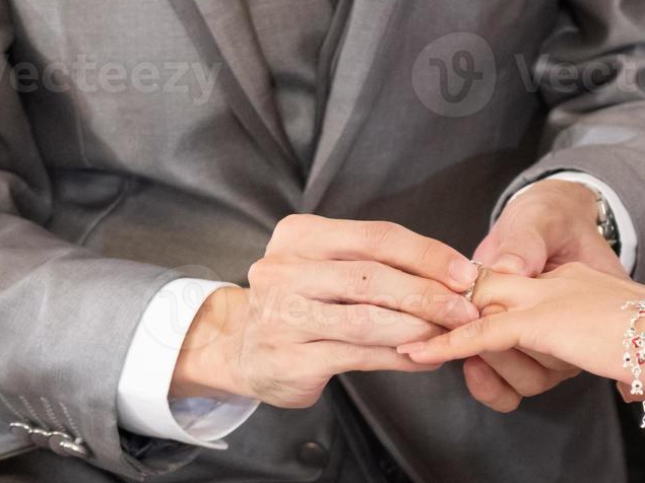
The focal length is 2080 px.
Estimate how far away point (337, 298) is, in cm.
95.7
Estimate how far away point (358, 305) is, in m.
0.95
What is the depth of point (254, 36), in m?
1.08
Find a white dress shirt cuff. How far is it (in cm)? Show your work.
Position in the image: (159, 366)
Opposite edges: (162, 288), (182, 441)
Size in pixels = sqrt((182 - 162)^2 + (441 - 288)^2) = 154 px
Actual size ≈ 7.5 cm
Distance from the camera = focal length * actual size / size in pixels = 2080 * 7.5 / 154 = 101.3 cm
